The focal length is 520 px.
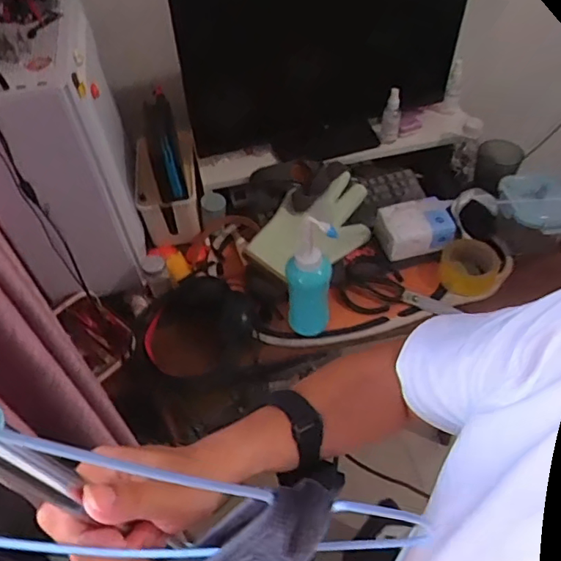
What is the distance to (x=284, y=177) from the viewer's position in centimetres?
105.0

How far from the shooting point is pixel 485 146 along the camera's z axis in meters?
1.103

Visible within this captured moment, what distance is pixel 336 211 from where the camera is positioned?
1053 mm

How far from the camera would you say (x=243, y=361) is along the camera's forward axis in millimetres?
930

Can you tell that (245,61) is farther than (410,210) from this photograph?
Yes

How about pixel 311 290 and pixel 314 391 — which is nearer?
pixel 314 391

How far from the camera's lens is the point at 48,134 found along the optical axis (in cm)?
71.7

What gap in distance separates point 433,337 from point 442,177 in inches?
31.84

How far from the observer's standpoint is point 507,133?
43.21 inches

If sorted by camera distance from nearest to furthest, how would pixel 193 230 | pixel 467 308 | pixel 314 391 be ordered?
1. pixel 314 391
2. pixel 467 308
3. pixel 193 230

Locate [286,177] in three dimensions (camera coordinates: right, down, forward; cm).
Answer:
(1.2, -20.5, 105.1)

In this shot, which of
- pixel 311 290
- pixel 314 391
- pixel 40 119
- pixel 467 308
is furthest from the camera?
pixel 467 308

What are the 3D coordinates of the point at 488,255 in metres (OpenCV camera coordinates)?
(0.403, -0.048, 1.018)

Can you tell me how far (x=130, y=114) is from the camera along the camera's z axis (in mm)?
1030

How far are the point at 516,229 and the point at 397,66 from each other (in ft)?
1.499

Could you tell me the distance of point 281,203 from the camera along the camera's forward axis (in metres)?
1.116

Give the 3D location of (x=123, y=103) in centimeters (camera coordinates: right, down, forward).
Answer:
(-30.0, -33.9, 100.7)

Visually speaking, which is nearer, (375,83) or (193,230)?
(193,230)

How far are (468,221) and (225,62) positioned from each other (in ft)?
2.013

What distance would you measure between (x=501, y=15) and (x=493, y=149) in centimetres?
25.1

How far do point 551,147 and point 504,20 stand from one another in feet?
0.928

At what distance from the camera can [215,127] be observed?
1.366 metres

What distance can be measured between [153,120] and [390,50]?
516 mm
